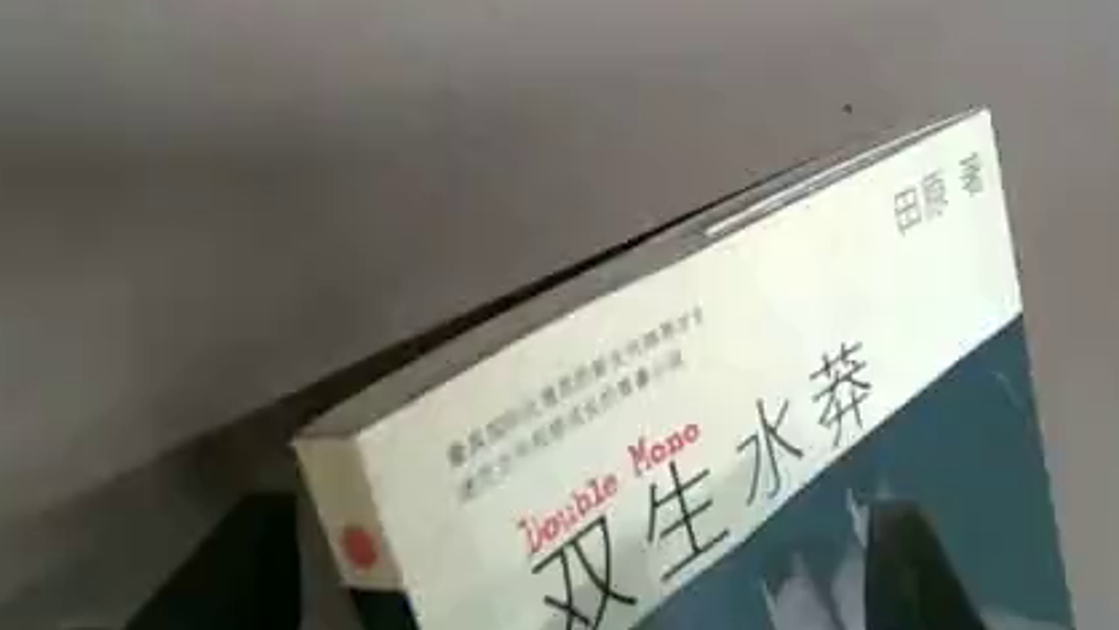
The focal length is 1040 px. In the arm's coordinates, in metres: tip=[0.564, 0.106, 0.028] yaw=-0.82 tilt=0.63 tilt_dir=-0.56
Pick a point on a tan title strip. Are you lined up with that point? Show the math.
Tan title strip: pixel (693, 407)
Where the gripper would land if it went straight down: (588, 518)
Gap right in the image: about 0.021 m
Gap up in the image: about 0.014 m
Image right, in the arm's axes = (cos(yaw), sin(yaw)) = (cos(-0.82), sin(-0.82)) = (0.682, -0.731)
Image up, in the arm's axes = (-sin(yaw), cos(yaw)) = (0.731, 0.682)
Move = gap right * image right + gap up * image up = 0.021 * (0.682, -0.731) + 0.014 * (0.731, 0.682) = (0.025, -0.006) m
New position = tip + move = (0.564, 0.106) + (0.025, -0.006) = (0.589, 0.100) m
Length of the move = sqrt(0.025^2 + (-0.006)^2) = 0.026 m
Lined up (within 0.02 m)? 0.026 >= 0.02, so no
